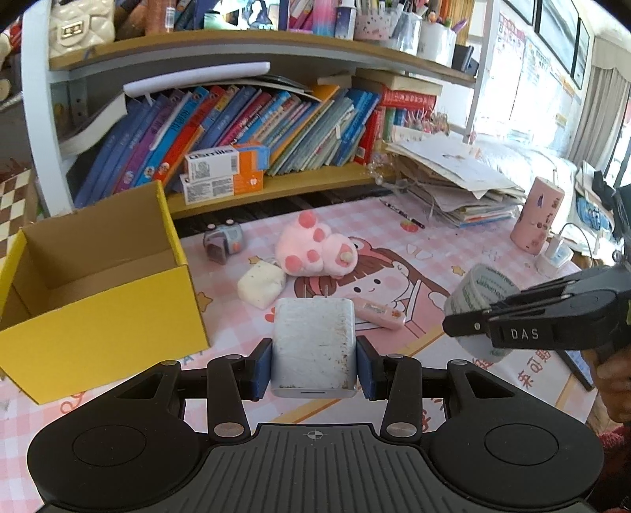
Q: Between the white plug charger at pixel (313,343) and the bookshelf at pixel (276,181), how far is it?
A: 47.6 centimetres
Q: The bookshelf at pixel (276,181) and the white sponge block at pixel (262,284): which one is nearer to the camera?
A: the white sponge block
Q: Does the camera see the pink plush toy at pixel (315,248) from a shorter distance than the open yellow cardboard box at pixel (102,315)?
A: no
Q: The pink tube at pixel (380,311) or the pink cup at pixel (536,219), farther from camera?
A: the pink cup
